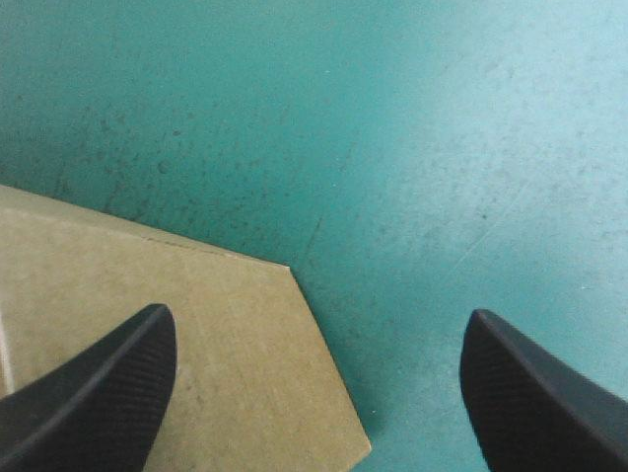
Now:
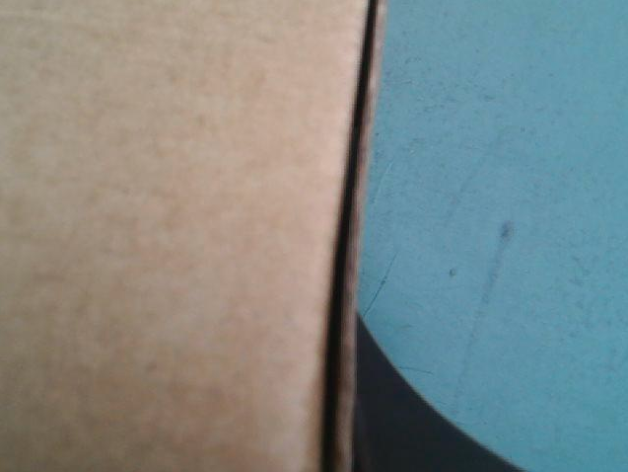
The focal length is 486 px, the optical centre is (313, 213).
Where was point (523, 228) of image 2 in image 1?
out of view
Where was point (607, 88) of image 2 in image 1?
out of view
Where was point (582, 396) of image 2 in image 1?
out of view
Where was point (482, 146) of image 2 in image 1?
out of view
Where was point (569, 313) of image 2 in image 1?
out of view
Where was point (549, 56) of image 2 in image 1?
out of view
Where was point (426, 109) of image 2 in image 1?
[603, 235]
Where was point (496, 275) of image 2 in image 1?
out of view
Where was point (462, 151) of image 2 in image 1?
out of view
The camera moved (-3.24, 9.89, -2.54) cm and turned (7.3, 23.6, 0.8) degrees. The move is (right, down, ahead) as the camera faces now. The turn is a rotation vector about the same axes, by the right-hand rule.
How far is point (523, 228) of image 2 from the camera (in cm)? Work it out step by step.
Match in image 1: out of view, so can't triangulate
Depth ≈ 26.8 cm
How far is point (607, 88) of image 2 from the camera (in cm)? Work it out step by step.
Match in image 1: out of view, so can't triangulate
Depth ≈ 28.1 cm
